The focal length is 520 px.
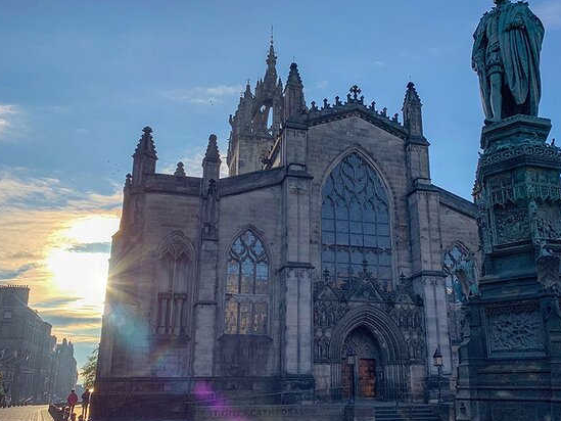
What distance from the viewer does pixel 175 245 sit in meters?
27.1

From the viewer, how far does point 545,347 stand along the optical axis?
744 centimetres

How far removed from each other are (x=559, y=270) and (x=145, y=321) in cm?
2128

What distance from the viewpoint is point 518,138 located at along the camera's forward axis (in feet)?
29.9

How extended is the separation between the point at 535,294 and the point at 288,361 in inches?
753

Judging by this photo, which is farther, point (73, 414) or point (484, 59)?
point (73, 414)

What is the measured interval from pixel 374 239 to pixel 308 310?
633 cm

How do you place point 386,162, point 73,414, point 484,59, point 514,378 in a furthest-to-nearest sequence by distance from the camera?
point 386,162
point 73,414
point 484,59
point 514,378

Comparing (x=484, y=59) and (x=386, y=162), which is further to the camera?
(x=386, y=162)

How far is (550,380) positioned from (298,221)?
20893 mm

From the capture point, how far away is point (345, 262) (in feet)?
95.7

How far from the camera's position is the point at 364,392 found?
90.0 ft

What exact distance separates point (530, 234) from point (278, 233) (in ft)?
67.7

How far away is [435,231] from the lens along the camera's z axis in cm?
2945

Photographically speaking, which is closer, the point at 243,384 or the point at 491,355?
the point at 491,355

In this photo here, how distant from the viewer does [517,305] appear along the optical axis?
7.91m

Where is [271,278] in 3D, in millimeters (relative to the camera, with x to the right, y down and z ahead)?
(-483, 3601, 27815)

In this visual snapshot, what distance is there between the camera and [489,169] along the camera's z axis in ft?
29.6

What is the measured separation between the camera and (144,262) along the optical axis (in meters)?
26.4

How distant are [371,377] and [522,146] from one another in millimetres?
21485

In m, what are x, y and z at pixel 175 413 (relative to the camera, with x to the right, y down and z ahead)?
(-4.86, 9.37, 24.46)

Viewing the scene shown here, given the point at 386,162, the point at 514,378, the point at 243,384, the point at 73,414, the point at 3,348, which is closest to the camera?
the point at 514,378

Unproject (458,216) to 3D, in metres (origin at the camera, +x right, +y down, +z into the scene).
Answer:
(10.70, 0.34, 31.11)
